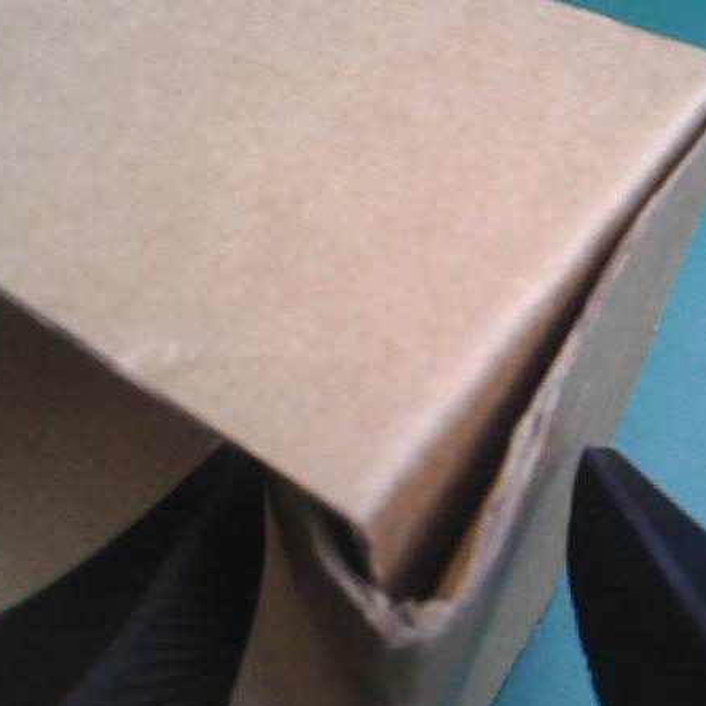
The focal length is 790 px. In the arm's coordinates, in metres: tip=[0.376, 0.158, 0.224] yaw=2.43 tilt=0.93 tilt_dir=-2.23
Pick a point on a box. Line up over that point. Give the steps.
Box: pixel (300, 190)
Going straight down, the gripper lands at: (418, 501)
Offset right in the picture ≈ -0.013 m
Offset up in the picture ≈ 0.027 m
Picture right, in the arm's axes = (cos(yaw), sin(yaw)) = (cos(2.43), sin(2.43)) = (-0.757, 0.653)
Picture up, in the arm's axes = (-sin(yaw), cos(yaw)) = (-0.653, -0.757)
Move = offset right × picture right + offset up × picture up = -0.013 × (-0.757, 0.653) + 0.027 × (-0.653, -0.757) = (-0.008, -0.029) m
Target = tip + move = (0.376, 0.158) + (-0.008, -0.029) = (0.368, 0.129) m
Length of the move = √((-0.008)² + (-0.029)²) = 0.030 m
Lined up before moving (within 0.02 m)? 0.030 ≥ 0.02, so no
